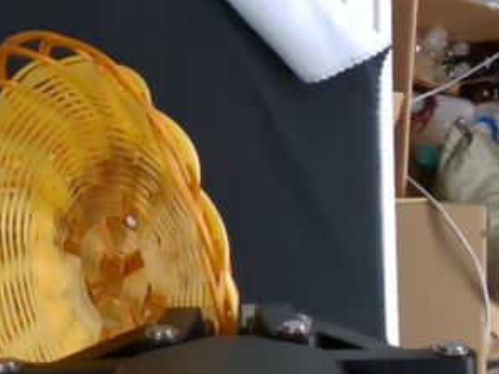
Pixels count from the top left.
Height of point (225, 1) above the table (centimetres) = 0.0
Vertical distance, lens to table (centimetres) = 51.6
